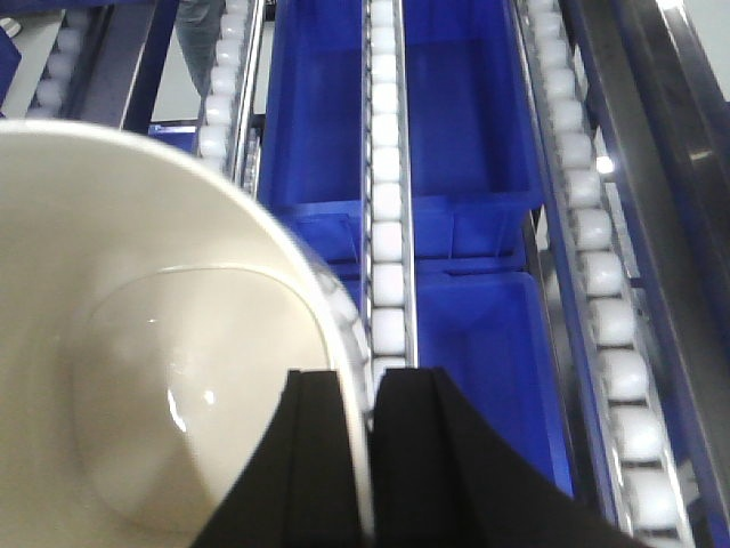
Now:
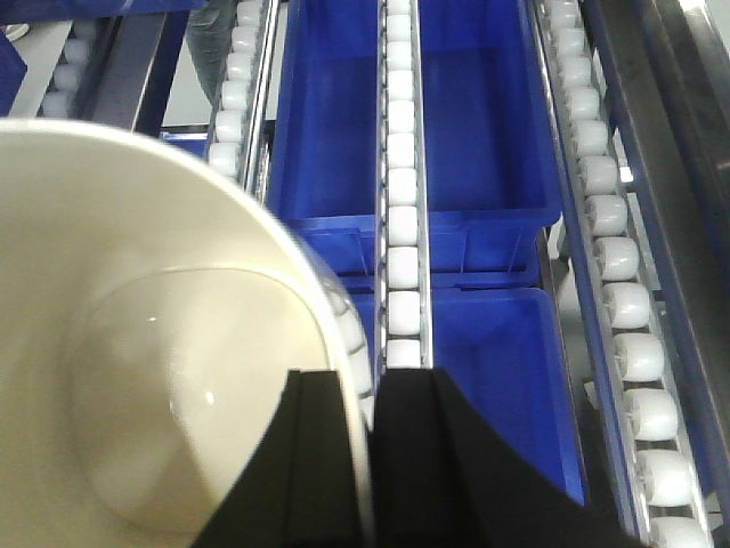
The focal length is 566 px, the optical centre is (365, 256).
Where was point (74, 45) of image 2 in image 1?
[67, 34]
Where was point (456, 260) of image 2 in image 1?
[444, 246]
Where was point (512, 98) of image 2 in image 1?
[497, 88]
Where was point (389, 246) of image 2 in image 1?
[374, 221]
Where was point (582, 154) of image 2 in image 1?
[558, 132]
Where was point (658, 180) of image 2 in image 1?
[632, 157]
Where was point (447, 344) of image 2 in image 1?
[437, 329]
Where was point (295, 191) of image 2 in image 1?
[286, 180]
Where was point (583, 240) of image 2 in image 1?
[559, 212]
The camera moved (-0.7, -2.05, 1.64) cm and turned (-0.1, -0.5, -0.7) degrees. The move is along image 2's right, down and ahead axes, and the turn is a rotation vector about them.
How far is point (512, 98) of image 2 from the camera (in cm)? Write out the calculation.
Match in image 1: (497, 88)
Lens distortion: small
Corrected for the turn = (497, 88) rotated by (0.1, 0.5, 0.7) degrees = (504, 88)
Disparity in y = 88 − 98 = -10 px
Pixels from centre = 88 − 256 = -168 px
Depth = (focal length × move down − pixels from centre × move ahead) / disparity = (566 × (-2.05) − (-168) × 1.64) / (-10) = (-1160.3 − (-275.52)) / (-10) = -884.78 / (-10) = 88.5 cm
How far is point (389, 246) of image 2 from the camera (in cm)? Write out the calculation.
Match in image 1: (374, 221)
Lens distortion: small
Corrected for the turn = (374, 221) rotated by (0.1, 0.5, 0.7) degrees = (379, 220)
Disparity in y = 220 − 246 = -26 px
Pixels from centre = 220 − 256 = -36 px
Depth = (focal length × move down − pixels from centre × move ahead) / disparity = (566 × (-2.05) − (-36) × 1.64) / (-26) = (-1160.3 − (-59.04)) / (-26) = -1101.26 / (-26) = 42.4 cm
